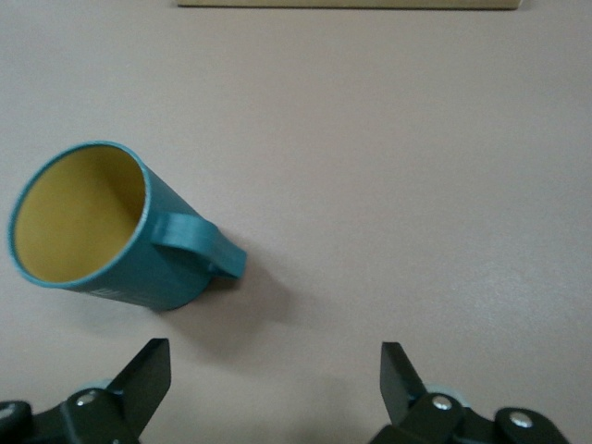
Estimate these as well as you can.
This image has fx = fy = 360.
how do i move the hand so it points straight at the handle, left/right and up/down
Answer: Left: 1.8 inches, up: 2.3 inches.
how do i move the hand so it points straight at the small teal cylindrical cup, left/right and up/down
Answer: Left: 4.8 inches, up: 2.2 inches.
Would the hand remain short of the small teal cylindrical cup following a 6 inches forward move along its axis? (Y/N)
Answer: N.
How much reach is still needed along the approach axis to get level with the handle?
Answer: Roughly 0.7 inches.
